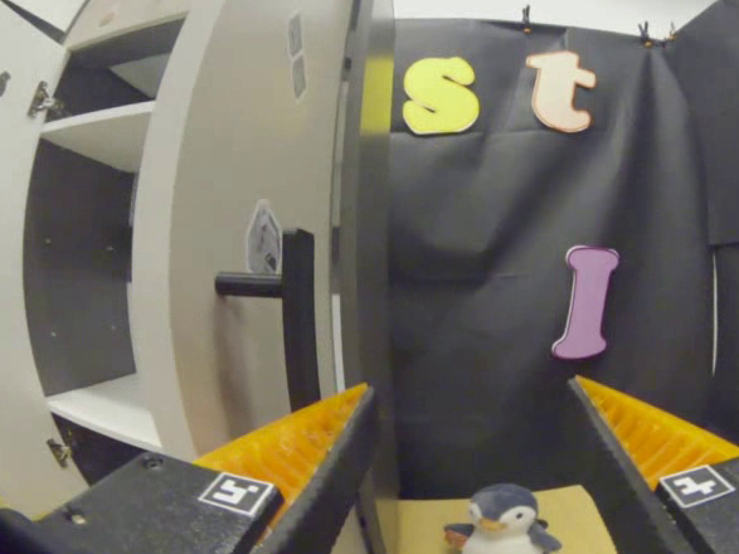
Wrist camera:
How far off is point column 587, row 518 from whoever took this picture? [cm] 61.1 centimeters
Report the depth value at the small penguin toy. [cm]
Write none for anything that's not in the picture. 47.0 centimeters
